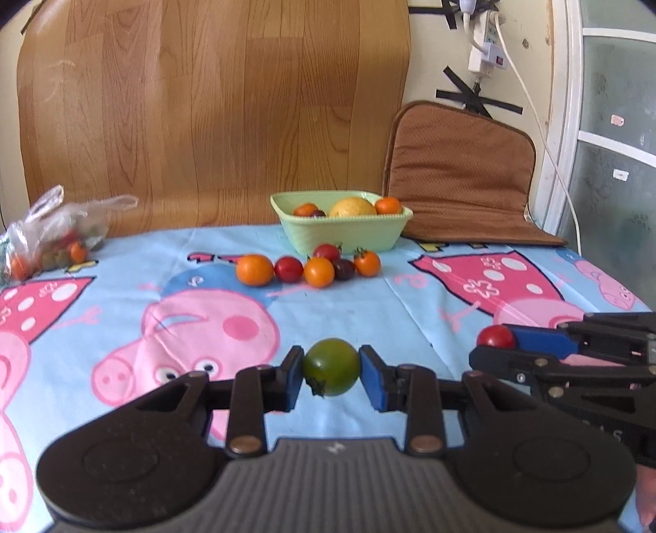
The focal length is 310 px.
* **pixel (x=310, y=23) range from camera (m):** 0.358
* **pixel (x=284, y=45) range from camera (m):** 0.369
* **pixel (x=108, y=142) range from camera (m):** 0.389
